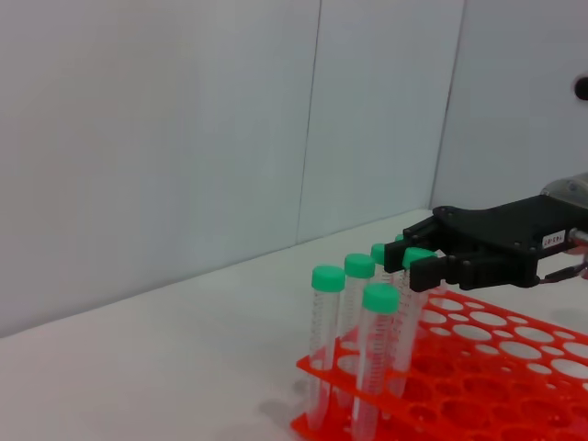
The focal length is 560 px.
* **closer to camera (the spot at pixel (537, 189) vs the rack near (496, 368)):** the rack near (496, 368)
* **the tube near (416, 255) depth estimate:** 36.3 cm
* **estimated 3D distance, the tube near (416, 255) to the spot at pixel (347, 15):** 41.5 cm
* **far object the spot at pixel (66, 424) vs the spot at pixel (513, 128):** the spot at pixel (513, 128)
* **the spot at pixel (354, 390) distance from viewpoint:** 34.7 cm
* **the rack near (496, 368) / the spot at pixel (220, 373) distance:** 20.4 cm
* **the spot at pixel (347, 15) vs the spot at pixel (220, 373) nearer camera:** the spot at pixel (220, 373)
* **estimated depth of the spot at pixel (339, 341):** 38.1 cm
